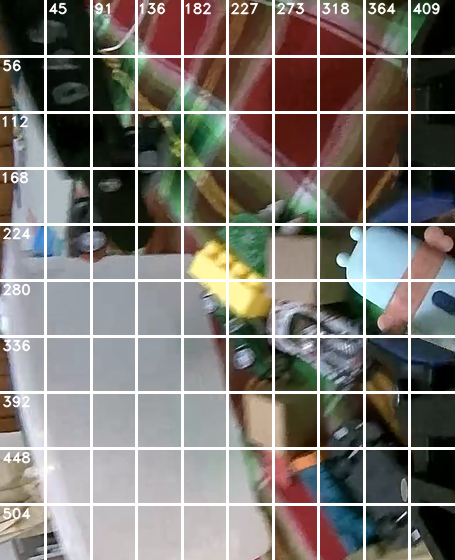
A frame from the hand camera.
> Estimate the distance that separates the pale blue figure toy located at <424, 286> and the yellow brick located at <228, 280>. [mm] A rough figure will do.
114 mm
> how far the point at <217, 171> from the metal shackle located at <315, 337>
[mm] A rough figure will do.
131 mm
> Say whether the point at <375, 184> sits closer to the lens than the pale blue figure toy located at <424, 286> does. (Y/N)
N
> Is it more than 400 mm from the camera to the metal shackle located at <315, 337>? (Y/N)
N
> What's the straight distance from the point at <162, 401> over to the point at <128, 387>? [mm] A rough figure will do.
25 mm
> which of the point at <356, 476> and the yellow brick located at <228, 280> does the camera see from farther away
the yellow brick located at <228, 280>
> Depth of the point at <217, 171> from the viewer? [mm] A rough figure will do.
265 mm
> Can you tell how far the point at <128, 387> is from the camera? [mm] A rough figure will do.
256 mm
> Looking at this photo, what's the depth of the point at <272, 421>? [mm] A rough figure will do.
198 mm
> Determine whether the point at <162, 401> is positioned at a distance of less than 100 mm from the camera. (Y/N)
N
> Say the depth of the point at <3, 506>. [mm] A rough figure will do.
1644 mm
